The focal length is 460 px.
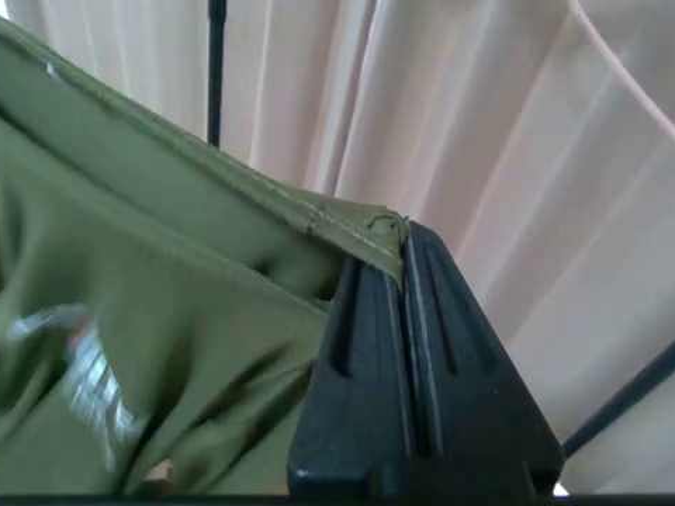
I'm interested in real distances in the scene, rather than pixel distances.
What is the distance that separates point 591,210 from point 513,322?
0.30 metres

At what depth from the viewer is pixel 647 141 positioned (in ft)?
1.96

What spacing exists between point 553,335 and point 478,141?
413mm

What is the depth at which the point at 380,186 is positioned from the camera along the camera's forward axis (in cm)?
90.6

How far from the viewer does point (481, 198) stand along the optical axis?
79.4cm

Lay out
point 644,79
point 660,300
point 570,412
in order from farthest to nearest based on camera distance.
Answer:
point 570,412 > point 660,300 > point 644,79

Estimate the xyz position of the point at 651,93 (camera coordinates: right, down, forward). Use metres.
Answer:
(0.407, -0.206, 0.565)

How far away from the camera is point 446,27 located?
66.4cm

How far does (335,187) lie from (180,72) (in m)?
0.44

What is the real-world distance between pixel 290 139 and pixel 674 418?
36.37 inches

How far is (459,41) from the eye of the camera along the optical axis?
66.6 cm

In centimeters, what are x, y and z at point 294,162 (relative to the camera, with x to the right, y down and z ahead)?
(-8.8, -19.5, 99.7)

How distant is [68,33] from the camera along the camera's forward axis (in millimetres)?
1159

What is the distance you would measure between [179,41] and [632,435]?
49.14 inches

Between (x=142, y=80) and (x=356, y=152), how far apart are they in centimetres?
58.8

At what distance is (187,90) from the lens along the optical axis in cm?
106.4

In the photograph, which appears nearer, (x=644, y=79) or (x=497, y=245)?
(x=644, y=79)

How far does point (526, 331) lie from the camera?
0.90m

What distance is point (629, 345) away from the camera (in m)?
0.79

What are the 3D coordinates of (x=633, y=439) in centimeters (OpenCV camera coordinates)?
(60.9, 38.3, 89.8)

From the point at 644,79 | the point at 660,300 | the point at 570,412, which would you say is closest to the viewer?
the point at 644,79

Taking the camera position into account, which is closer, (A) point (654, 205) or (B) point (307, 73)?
(A) point (654, 205)

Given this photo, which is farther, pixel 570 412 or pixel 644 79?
pixel 570 412
